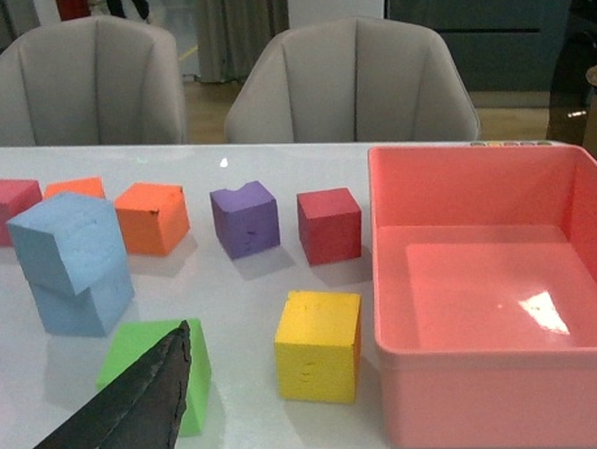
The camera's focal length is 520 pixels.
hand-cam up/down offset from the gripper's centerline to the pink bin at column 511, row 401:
Down by 20.2 centimeters.
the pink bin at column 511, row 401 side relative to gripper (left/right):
Right.
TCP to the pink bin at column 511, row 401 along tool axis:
15.6 centimeters.
